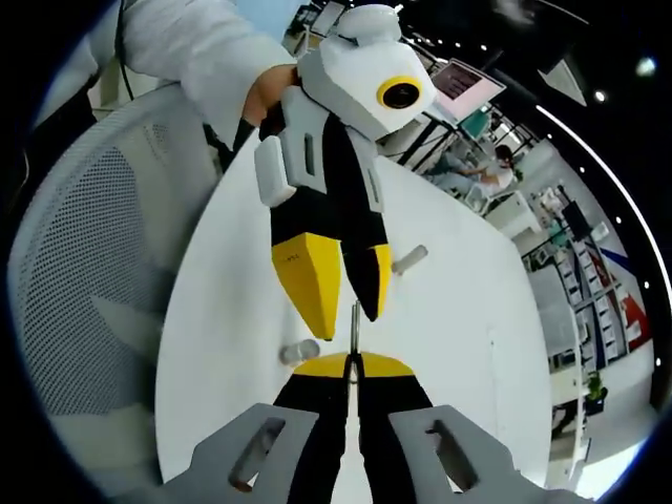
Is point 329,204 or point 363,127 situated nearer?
point 329,204

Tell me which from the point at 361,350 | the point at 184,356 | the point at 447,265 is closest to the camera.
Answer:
the point at 184,356

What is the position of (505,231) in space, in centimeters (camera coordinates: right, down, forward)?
(239.0, -36.3, 274.8)

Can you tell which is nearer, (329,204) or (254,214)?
(329,204)

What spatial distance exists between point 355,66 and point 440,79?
0.85m

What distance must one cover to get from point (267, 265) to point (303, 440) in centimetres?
23.0

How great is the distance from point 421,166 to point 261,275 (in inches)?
87.65

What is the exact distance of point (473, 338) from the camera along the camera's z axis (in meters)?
0.37

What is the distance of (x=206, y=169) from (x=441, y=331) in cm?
44.3

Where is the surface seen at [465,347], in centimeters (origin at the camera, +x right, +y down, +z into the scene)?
(22.3, 17.4, 35.3)

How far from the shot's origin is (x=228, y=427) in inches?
1.71

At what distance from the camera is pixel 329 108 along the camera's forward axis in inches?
4.32

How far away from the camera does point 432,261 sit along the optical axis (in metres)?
0.42

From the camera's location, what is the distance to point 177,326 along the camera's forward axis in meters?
0.17

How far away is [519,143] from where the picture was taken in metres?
3.80

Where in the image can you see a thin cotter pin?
[354,324]

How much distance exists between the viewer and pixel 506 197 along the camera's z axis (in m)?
2.76

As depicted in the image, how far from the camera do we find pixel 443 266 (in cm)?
43.5
